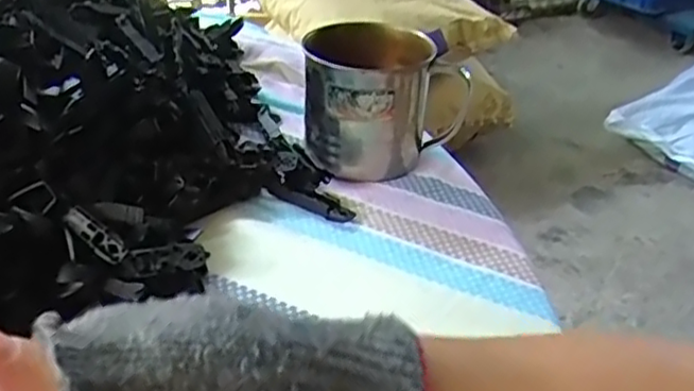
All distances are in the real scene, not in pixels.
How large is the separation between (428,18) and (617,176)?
812mm

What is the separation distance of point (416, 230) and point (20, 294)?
23.6cm

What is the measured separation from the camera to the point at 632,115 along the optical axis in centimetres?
220.2

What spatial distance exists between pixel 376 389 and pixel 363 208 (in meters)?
0.26

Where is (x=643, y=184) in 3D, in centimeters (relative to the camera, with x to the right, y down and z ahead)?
(88.3, -3.3, 206.8)

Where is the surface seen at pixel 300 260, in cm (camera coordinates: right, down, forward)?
(-2.8, 4.0, 42.3)

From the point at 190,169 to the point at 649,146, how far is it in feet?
7.01

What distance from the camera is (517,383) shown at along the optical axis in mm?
250

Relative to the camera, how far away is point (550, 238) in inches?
71.23

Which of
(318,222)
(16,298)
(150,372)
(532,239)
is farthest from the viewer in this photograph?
(532,239)

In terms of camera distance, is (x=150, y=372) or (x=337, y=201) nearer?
(x=150, y=372)

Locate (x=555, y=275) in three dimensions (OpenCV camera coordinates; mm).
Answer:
(514, 197, 1711)

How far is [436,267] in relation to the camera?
1.395 ft

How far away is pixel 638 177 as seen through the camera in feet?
7.00

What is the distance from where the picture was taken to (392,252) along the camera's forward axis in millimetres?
433

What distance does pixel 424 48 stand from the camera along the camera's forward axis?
0.51 meters

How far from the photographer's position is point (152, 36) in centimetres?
51.4

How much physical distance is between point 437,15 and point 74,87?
1.48 metres

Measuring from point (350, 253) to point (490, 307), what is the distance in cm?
9.2

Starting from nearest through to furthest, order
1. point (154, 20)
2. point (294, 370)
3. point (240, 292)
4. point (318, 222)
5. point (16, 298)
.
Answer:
point (294, 370), point (16, 298), point (240, 292), point (318, 222), point (154, 20)

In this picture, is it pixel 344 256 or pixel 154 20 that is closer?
pixel 344 256

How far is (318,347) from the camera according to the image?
21.1cm

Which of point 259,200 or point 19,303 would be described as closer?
point 19,303
